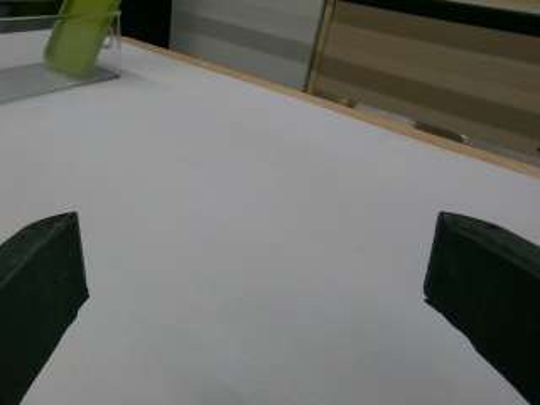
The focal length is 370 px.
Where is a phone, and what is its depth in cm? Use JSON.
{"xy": [76, 37], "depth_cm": 38.6}
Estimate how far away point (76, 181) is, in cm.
26.1
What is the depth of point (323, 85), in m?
1.51
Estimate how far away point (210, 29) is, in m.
1.68
